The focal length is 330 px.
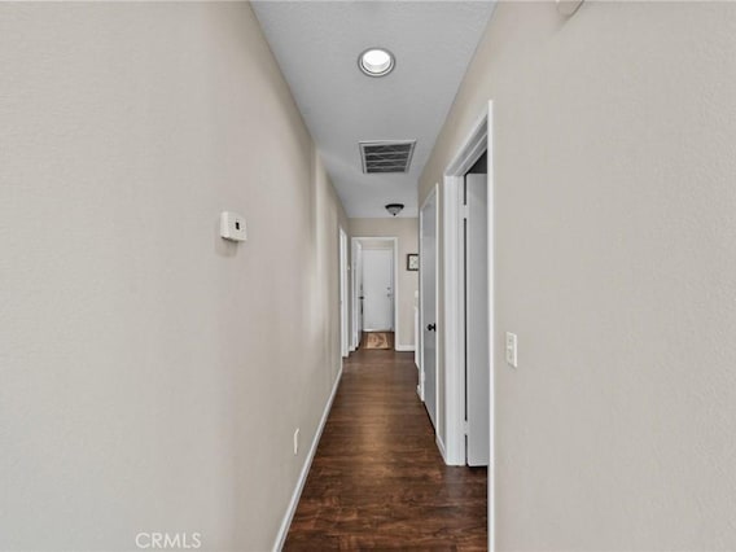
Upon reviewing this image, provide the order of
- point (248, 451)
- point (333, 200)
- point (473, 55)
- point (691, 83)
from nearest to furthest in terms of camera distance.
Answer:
point (691, 83), point (248, 451), point (473, 55), point (333, 200)

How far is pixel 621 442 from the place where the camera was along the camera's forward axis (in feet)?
2.17

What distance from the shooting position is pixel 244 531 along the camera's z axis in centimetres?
122

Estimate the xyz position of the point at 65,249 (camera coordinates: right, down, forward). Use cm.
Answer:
(-50, -4, 55)

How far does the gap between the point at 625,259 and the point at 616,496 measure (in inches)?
19.2

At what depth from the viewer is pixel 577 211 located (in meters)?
0.80

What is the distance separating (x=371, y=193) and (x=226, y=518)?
373cm

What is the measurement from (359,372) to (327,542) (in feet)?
9.64

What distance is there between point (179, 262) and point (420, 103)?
1795mm

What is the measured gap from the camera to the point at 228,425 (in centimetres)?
112

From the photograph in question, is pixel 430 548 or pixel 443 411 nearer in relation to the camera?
pixel 430 548

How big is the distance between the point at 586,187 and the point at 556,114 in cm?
25

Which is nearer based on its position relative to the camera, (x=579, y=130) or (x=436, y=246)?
(x=579, y=130)

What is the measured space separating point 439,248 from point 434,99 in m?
1.03

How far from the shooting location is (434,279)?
9.62 feet

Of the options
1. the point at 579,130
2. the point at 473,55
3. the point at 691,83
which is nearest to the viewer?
the point at 691,83

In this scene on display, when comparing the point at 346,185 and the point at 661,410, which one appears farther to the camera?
the point at 346,185

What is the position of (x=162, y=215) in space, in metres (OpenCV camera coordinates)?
(-0.49, -0.14, 0.80)

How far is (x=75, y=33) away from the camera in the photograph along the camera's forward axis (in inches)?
22.7

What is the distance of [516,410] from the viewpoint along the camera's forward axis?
1.17 meters

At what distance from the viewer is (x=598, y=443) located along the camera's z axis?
731mm

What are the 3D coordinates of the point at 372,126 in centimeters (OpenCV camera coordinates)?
(3, -107, 238)

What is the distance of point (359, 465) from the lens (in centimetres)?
234
